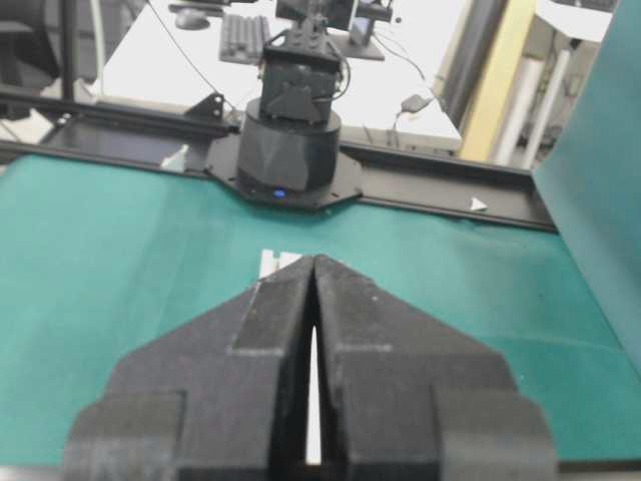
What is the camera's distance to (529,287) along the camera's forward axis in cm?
69.4

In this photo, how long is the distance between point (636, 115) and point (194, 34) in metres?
0.926

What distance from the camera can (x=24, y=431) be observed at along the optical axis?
0.414m

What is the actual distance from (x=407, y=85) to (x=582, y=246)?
2.298 feet

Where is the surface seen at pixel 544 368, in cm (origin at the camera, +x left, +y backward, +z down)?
(-20.1, -57.6, 10.5)

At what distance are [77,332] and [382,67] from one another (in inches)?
41.36

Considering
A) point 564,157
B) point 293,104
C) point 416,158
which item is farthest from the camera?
point 416,158

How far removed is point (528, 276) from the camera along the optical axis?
28.06 inches

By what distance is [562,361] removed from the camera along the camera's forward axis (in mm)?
590

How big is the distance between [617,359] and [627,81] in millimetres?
261

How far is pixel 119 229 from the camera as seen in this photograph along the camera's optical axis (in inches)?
24.69

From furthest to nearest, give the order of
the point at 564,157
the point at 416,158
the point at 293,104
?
the point at 416,158 > the point at 564,157 > the point at 293,104

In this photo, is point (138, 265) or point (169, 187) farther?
point (169, 187)

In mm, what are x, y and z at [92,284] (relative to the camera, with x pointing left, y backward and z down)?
(190, -550, 29)

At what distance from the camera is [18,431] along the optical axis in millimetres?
413

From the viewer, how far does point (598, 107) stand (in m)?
0.669

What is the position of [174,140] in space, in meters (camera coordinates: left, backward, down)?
(0.181, -0.832, -0.140)

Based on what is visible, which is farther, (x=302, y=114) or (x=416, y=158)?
(x=416, y=158)

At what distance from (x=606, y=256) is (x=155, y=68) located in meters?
0.780

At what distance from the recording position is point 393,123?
1.106 meters

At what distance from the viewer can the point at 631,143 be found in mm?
602

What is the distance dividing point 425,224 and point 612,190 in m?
0.209

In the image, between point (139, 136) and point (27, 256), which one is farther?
point (139, 136)
